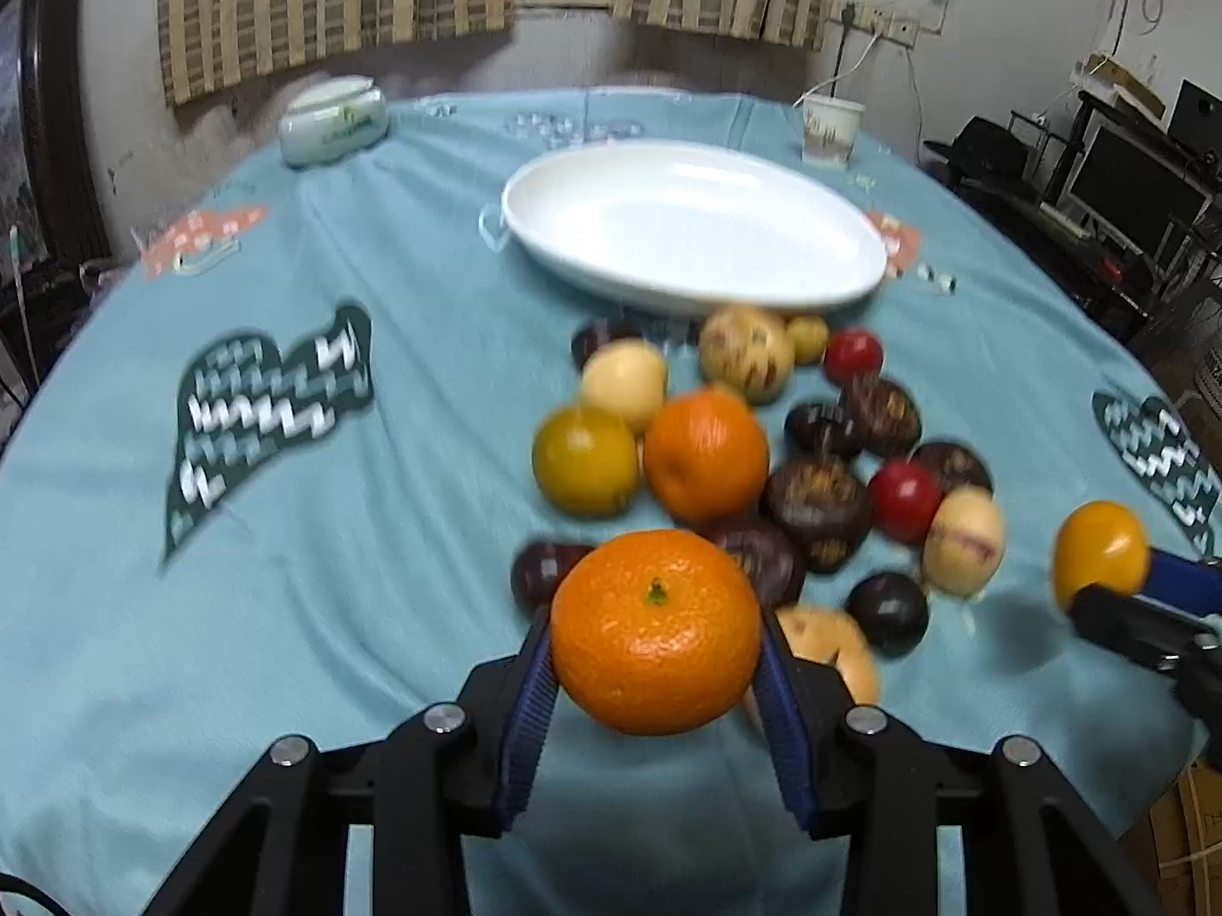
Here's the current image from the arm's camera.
estimated width of the bright orange mandarin at pixel (657,629) - 42 mm
depth of the bright orange mandarin at pixel (657,629) - 94 mm
